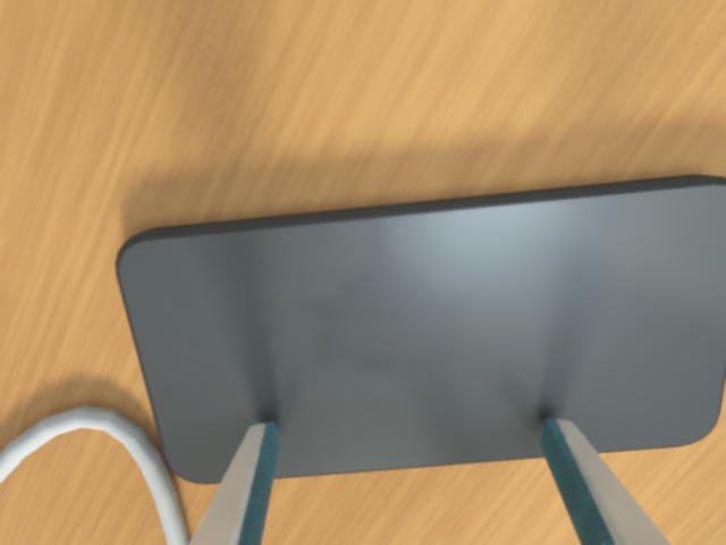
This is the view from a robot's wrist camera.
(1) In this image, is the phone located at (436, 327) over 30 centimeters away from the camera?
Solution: No
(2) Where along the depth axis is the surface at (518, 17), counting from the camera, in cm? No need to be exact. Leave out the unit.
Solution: 10
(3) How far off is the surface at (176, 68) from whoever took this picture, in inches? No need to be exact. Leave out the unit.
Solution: 4
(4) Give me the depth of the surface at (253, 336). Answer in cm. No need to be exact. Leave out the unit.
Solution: 11
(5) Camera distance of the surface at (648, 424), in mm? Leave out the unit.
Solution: 116
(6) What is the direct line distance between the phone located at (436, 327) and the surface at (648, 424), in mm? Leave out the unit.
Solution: 63
